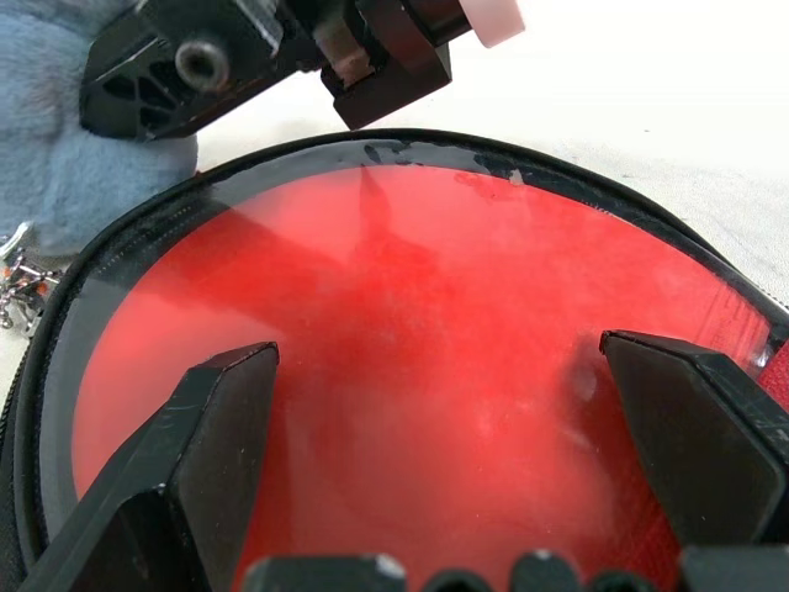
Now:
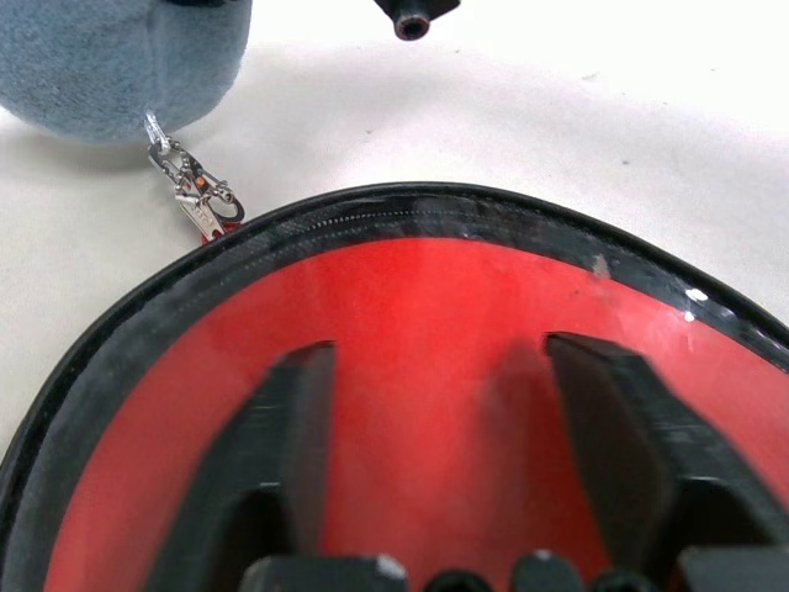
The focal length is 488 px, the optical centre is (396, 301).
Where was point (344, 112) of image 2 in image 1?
hidden
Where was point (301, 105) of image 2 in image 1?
hidden
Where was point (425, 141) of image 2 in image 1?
[495, 105]
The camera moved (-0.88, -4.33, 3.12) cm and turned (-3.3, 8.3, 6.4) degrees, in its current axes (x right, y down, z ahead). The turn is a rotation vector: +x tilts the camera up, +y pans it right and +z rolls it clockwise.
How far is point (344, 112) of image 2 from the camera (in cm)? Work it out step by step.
Same point in image 1: hidden, so can't triangulate
Estimated depth ≈ 19.6 cm
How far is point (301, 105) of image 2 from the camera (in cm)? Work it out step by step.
Same point in image 1: hidden, so can't triangulate
Estimated depth ≈ 19.6 cm
